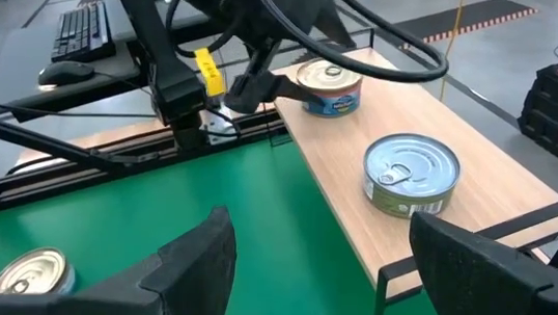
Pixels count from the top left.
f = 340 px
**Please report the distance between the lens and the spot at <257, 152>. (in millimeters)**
roughly 633 millimeters

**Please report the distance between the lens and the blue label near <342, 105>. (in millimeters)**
roughly 425 millimeters

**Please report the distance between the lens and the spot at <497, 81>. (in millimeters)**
roughly 2222 millimeters

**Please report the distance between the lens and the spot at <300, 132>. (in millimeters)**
roughly 415 millimeters

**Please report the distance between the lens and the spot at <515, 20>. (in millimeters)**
roughly 2912 millimeters

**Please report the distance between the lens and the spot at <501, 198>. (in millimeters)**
roughly 297 millimeters

